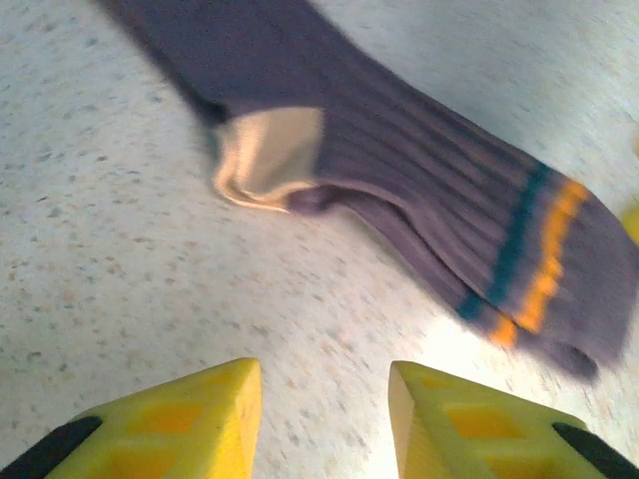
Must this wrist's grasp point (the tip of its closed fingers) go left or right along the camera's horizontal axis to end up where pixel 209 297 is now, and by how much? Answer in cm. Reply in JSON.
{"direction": "left", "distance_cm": 4.5}

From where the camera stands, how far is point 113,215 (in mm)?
154

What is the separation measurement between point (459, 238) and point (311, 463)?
0.111 meters

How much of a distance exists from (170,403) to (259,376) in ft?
0.078

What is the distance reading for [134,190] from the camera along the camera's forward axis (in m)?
0.158

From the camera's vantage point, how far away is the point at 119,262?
0.150 meters

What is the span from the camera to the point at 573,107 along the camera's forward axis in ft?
0.732

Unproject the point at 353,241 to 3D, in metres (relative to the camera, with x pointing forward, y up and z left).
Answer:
(0.174, -0.001, -0.015)

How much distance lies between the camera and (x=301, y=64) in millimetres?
177

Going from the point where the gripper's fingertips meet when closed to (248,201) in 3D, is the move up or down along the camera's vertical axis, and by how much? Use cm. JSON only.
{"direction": "up", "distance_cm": 5.0}

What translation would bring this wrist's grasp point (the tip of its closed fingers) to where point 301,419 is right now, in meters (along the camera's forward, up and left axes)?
(0.059, -0.037, 0.009)

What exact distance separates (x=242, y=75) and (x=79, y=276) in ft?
0.344

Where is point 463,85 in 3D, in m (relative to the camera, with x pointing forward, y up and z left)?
(0.209, 0.083, -0.078)

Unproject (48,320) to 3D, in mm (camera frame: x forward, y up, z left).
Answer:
(141, -30, 99)

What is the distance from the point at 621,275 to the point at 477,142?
0.096 metres

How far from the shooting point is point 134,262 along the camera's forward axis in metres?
0.152

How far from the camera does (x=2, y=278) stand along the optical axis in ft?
0.460

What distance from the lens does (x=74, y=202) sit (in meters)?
0.152

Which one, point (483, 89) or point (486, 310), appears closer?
point (486, 310)

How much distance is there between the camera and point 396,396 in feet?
0.274

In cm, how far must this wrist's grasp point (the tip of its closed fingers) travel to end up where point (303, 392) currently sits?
6.8

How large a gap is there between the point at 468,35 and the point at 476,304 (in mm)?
152

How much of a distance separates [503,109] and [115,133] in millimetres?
195

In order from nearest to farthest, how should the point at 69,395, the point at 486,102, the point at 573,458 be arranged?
1. the point at 573,458
2. the point at 69,395
3. the point at 486,102

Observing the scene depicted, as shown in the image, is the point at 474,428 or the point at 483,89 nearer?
the point at 474,428

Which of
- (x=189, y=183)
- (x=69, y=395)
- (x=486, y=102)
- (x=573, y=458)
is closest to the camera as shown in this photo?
(x=573, y=458)

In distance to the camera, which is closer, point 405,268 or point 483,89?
point 405,268
